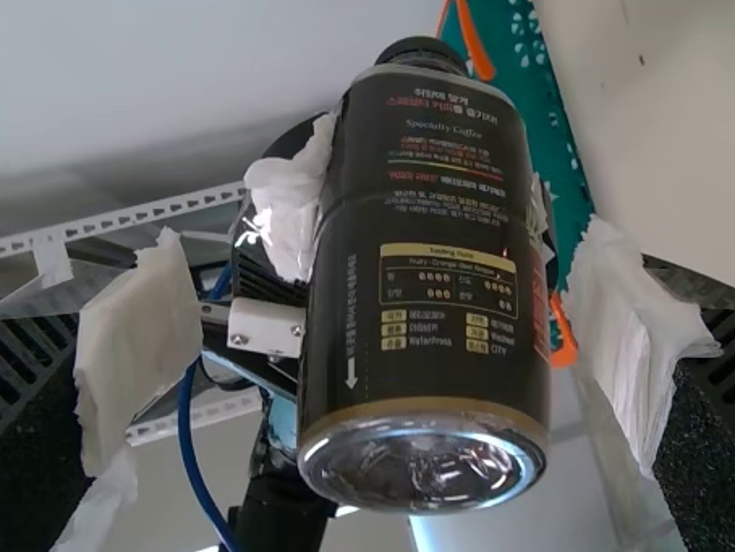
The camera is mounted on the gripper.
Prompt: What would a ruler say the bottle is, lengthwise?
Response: Roughly 133 mm at its longest.

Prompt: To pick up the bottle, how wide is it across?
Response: Somewhere near 63 mm.

